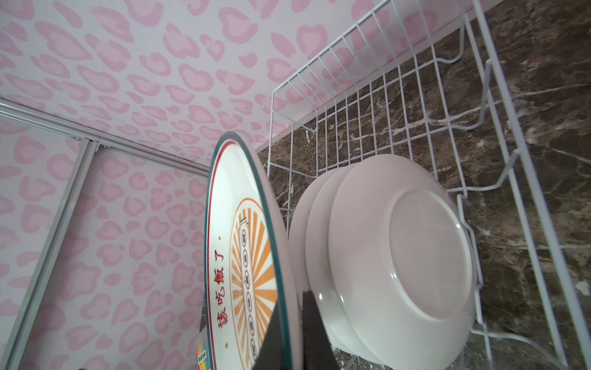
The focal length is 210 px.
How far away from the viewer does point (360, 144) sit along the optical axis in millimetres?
399

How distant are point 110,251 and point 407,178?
797mm

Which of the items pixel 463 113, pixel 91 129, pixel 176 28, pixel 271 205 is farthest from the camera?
pixel 91 129

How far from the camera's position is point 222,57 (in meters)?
0.418

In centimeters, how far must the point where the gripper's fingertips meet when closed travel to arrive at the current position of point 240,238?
8.7

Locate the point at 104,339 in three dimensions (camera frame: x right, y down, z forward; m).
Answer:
(-0.519, 0.394, 0.564)

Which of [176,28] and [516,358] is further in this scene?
[176,28]

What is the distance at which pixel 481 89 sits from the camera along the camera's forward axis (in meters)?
0.281

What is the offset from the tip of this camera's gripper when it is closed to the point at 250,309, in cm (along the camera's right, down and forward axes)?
(-3.0, 3.3, 5.5)

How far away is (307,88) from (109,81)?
0.458 m

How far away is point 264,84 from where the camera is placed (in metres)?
0.475

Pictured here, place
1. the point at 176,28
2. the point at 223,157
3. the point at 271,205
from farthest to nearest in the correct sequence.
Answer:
the point at 176,28, the point at 223,157, the point at 271,205

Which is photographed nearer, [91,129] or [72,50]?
[72,50]

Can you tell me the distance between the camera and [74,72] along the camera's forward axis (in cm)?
45.4

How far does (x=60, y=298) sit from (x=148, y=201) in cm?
30.3

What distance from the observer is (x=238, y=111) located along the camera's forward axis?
0.556m

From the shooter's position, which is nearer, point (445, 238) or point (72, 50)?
point (445, 238)

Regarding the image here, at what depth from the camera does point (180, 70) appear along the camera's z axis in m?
0.447

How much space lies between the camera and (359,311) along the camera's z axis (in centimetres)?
16.8

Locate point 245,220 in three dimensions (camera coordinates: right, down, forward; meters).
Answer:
(-0.037, 0.025, 0.157)

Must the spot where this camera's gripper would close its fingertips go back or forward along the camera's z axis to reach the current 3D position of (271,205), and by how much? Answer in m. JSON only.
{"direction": "back", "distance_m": 0.019}

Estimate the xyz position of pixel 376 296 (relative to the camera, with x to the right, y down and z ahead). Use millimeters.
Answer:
(68, 85, 169)

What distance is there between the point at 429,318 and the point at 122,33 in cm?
60.4

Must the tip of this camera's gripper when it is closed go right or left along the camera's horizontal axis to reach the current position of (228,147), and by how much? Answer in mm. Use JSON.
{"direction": "left", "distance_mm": 46}

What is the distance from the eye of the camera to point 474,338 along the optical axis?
0.232 metres

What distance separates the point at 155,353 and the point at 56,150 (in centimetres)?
62.5

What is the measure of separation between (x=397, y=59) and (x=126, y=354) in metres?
0.972
